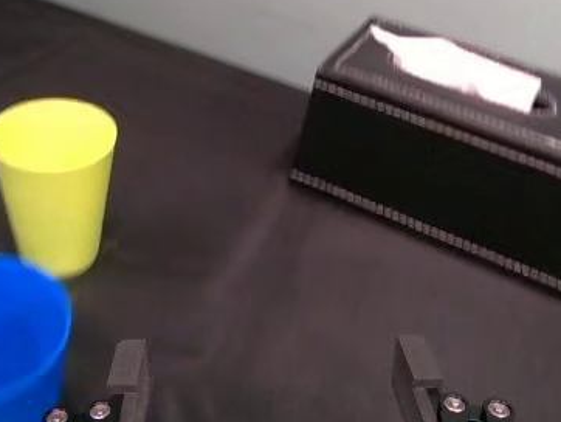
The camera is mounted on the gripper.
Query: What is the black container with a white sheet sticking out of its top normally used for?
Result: holding and dispensing tissues
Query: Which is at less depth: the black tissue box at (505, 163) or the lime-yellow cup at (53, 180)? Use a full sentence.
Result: Comparing how far the black tissue box at (505, 163) and the lime-yellow cup at (53, 180) are from the camera, the nearer is the lime-yellow cup.
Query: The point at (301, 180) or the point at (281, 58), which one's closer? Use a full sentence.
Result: Of the point at (281, 58) and the point at (301, 180), the shallower in depth is the point at (301, 180).
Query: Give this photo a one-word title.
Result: Tabletop
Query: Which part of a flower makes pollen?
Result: the anther
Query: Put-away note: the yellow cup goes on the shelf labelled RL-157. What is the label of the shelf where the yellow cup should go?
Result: The yellow cup should go on the shelf labelled RL-157.
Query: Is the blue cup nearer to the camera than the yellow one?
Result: Yes, the blue cup is nearer to the camera.
